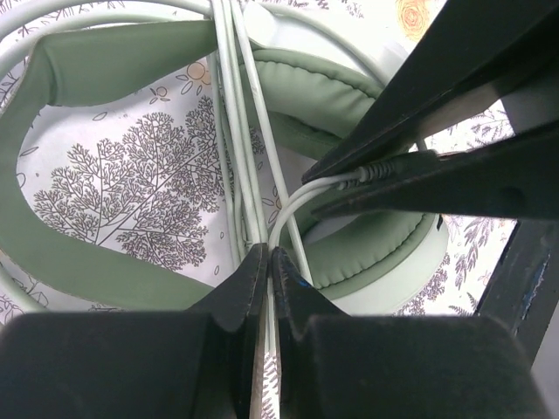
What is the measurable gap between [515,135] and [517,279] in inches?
14.49

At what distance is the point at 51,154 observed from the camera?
16.8 centimetres

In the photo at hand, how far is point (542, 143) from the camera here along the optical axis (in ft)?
0.214

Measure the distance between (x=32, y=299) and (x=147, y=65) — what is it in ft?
0.409

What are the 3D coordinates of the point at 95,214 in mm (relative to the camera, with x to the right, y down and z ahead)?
(-92, 1, 177)

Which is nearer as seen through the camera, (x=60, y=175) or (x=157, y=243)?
(x=60, y=175)

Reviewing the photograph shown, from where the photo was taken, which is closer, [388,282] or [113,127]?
[388,282]

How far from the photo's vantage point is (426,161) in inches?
4.93

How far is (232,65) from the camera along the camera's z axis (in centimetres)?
13.7

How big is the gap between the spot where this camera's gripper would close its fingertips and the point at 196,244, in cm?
6.9

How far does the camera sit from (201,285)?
0.625 ft

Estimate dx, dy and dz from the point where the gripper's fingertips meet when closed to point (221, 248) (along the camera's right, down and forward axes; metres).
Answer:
(-0.030, 0.004, 0.060)

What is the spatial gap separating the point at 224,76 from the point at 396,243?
0.097 m

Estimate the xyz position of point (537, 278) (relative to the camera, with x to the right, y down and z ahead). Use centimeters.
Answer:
(29.7, 7.3, 38.0)

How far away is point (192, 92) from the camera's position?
19.9cm

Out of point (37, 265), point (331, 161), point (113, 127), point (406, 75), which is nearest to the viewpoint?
point (406, 75)

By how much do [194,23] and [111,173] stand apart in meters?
0.087

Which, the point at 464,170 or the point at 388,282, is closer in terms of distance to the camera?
the point at 464,170

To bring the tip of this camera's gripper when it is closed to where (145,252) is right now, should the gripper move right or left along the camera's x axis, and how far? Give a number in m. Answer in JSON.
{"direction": "left", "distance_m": 0.069}

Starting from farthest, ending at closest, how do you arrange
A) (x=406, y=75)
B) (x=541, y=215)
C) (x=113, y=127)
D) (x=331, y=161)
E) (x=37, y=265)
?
(x=113, y=127) → (x=37, y=265) → (x=331, y=161) → (x=406, y=75) → (x=541, y=215)

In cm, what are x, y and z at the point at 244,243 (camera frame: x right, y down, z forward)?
(-1.6, 1.8, 20.2)

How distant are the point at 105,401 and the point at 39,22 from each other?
20.0cm

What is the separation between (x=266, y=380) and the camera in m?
0.225

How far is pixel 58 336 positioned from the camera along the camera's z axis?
0.033 metres

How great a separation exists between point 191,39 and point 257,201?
76 mm

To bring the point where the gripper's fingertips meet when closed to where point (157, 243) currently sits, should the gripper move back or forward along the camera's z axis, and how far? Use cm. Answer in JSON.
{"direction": "forward", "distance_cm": 4.3}

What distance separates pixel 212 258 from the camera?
0.679 ft
